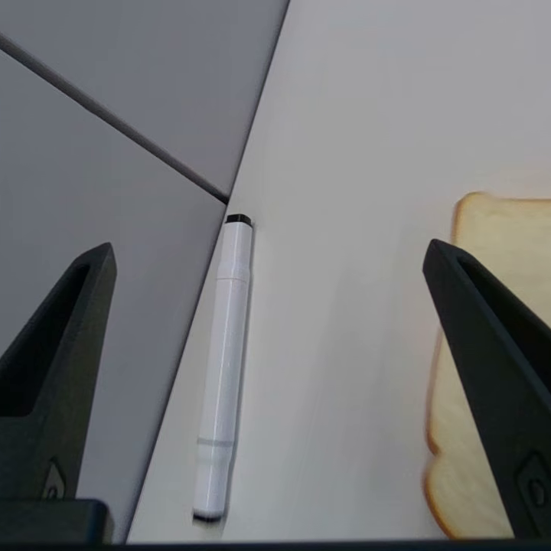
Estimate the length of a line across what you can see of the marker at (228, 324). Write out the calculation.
Actual size ≈ 16.1 cm
Endpoints: (207, 521), (241, 214)
Size in pixels = √((241 - 207)² + (521 - 214)²) = 309 px
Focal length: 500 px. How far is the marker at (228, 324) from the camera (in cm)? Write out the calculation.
Distance = focal length · actual size / size in pixels = 500 · 16.1 / 309 = 26.1 cm
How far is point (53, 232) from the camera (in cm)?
21.3
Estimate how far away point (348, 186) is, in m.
0.254
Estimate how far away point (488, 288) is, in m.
0.105
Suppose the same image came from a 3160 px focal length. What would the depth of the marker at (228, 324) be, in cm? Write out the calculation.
Distance = focal length · actual size / size in pixels = 3160 · 16.1 / 309 = 164.6 cm
